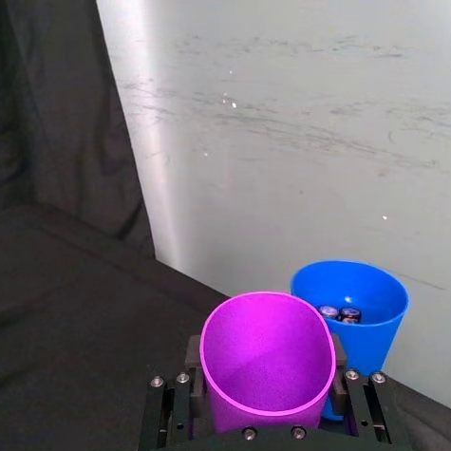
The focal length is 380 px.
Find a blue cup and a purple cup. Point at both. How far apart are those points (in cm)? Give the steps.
Blue cup: pixel (366, 313), depth ≈ 23.1 cm
Purple cup: pixel (266, 361), depth ≈ 17.5 cm
Offset across the image ≈ 6.7 cm
Depth offset = 23.1 − 17.5 = 5.6 cm
Total distance = √(offset across the image² + depth offset²) = √(6.7² + 5.6²) = 8.7 cm
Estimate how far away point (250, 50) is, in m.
0.65
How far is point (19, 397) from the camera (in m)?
0.35
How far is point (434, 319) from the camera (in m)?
0.60
